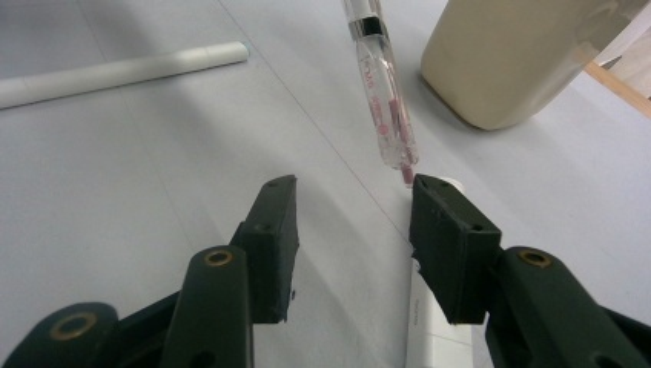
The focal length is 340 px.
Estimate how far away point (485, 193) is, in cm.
20.0
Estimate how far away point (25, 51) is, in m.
0.186
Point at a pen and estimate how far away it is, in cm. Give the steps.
Pixel: (381, 92)
Opposite edges: (367, 95), (398, 87)
Size in the image = sqrt((398 - 367)**2 + (95 - 87)**2) = 32 px
Physical size ~ 1.1 cm
Distance from the camera = focal length * physical size / size in the image = 340 * 1.1 / 32 = 11.7 cm
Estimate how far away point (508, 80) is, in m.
0.194
